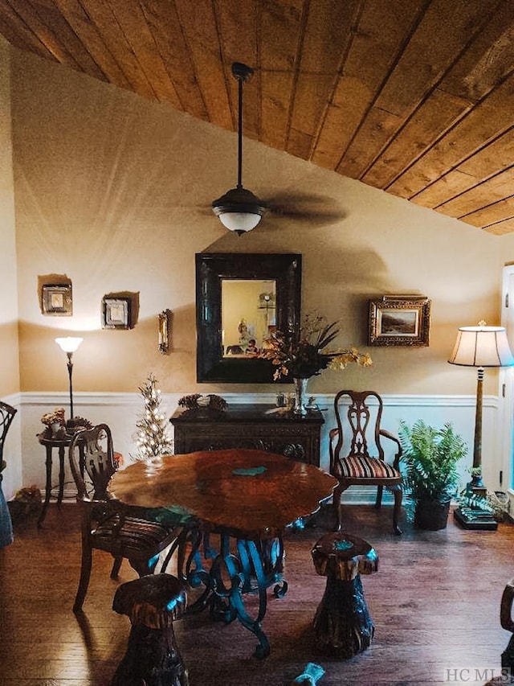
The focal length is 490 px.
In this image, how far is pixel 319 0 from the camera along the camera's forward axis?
6.41ft

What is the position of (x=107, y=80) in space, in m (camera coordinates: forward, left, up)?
(4.06, 1.23, 2.15)

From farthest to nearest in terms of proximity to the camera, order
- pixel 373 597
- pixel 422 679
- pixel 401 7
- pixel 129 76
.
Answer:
pixel 129 76
pixel 373 597
pixel 422 679
pixel 401 7

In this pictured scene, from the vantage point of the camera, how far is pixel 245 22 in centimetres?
239

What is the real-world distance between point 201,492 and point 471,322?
2.90m

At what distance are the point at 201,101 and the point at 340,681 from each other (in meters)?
3.76

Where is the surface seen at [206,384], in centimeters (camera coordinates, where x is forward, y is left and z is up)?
(431, 44, -36)

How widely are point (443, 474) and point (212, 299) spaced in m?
2.31

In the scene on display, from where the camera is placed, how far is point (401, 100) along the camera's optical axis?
250 centimetres

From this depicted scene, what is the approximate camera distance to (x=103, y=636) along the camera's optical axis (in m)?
2.55

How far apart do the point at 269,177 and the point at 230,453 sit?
233 centimetres

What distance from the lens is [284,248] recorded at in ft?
13.8

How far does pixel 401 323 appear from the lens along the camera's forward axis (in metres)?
4.18

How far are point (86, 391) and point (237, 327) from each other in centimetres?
145

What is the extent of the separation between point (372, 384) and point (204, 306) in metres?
1.60

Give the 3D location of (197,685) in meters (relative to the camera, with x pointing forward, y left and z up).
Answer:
(2.23, 0.27, -1.54)

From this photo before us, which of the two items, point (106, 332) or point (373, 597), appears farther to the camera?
point (106, 332)

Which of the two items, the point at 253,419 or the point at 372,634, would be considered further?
the point at 253,419

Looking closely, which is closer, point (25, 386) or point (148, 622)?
point (148, 622)

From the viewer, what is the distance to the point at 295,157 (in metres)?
4.11

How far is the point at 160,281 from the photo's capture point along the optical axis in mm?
4238

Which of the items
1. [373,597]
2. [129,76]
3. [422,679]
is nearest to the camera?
[422,679]

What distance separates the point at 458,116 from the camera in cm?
246
